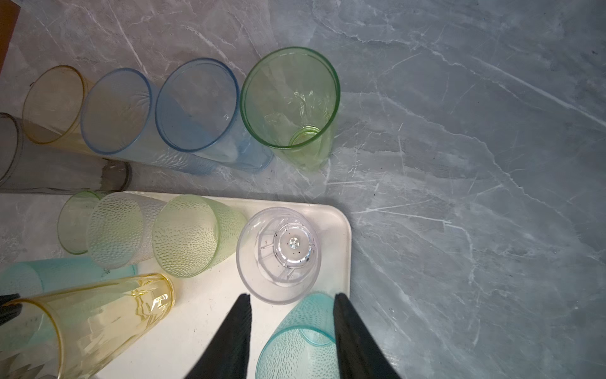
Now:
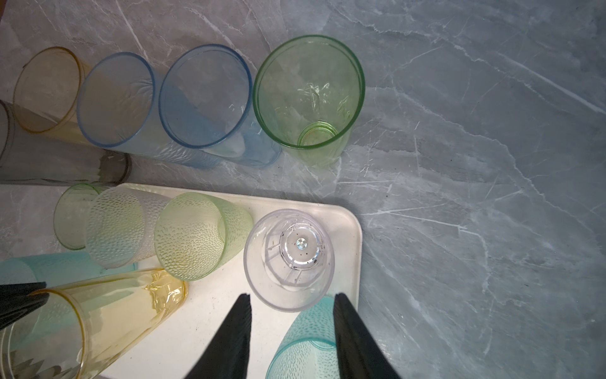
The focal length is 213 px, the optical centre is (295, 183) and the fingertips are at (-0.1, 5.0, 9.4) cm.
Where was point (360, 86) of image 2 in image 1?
[336, 92]
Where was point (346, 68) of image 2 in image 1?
[326, 76]
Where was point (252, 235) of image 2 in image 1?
[244, 232]
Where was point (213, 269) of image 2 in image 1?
[207, 267]
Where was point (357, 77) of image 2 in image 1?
[334, 83]
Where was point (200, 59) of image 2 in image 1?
[193, 72]
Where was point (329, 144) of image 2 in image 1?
[310, 143]
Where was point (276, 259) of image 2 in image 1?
[269, 258]
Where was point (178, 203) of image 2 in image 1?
[175, 205]
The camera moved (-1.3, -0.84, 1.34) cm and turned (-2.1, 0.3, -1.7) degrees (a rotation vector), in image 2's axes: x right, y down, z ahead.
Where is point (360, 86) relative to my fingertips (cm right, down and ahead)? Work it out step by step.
Match in image 1: (336, 92)
Lens distortion: small
Corrected for the turn = (336, 92) rotated by (2.1, -0.3, 1.7) degrees = (338, 84)
Shift in x = 338 - 360 = -22 px
Pixels from centre = 338 - 295 = 43 px
Depth = (focal length * move right - pixels from centre * move ahead) / shift = (213 * (-1.3) - 43 * 1.34) / (-22) = (-276.9 - 57.62) / (-22) = -334.52 / (-22) = 15.2 cm
Right of the camera ~ 4.6 cm
Down from the camera ~ -6.4 cm
From the fingertips = (right, down, depth) - fingertips = (4.6, -6.4, 15.2) - (-0.1, 5.0, 9.4) = (4.7, -11.4, 5.8) cm
Is that point where the fingertips would close? no
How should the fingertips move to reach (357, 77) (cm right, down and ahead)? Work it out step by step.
Match in image 1: (334, 83)
Lens distortion: small
Corrected for the turn = (334, 83) rotated by (2.1, -0.3, 1.7) degrees = (337, 75)
Shift in x = 337 - 357 = -20 px
Pixels from centre = 337 - 295 = 42 px
Depth = (focal length * move right - pixels from centre * move ahead) / shift = (213 * (-1.3) - 42 * 1.34) / (-20) = (-276.9 - 56.28) / (-20) = -333.18 / (-20) = 16.7 cm
Right of the camera ~ 4.8 cm
Down from the camera ~ -7.7 cm
From the fingertips = (right, down, depth) - fingertips = (4.8, -7.7, 16.7) - (-0.1, 5.0, 9.4) = (4.9, -12.7, 7.3) cm
Is that point where the fingertips would close? no
